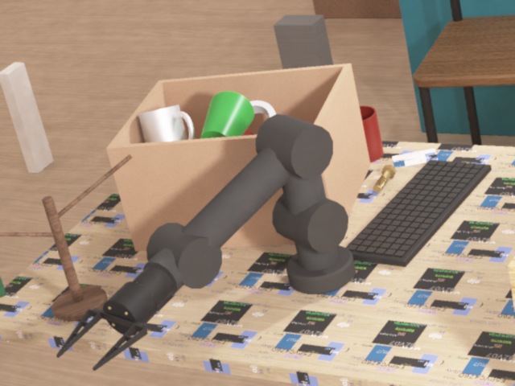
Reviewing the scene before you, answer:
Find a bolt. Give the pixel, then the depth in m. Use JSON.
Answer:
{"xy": [385, 177], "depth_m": 2.721}

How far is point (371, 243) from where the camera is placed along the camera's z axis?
2508 millimetres

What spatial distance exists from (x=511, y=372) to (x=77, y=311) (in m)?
0.806

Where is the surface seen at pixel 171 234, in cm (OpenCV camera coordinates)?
(-14.3, 6.9, 237.3)

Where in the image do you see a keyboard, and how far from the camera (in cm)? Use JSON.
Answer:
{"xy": [417, 212], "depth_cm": 257.1}

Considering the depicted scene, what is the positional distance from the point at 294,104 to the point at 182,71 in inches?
106.12

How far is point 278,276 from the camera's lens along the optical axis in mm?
2506

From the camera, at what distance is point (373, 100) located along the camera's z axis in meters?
4.825

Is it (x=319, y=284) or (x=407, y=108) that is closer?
(x=319, y=284)

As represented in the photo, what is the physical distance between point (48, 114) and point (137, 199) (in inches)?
109.07

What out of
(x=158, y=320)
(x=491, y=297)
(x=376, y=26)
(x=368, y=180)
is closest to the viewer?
(x=491, y=297)

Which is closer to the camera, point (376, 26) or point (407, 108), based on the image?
point (407, 108)

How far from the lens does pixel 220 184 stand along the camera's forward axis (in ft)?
8.459

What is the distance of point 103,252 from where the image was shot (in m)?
2.725

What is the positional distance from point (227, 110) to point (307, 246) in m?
0.370

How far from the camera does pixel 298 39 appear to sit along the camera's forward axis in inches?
183.98

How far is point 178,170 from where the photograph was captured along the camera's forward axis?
2588 millimetres

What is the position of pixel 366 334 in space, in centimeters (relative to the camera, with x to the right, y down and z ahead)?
(17.5, 22.8, 228.1)

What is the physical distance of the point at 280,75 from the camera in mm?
2766
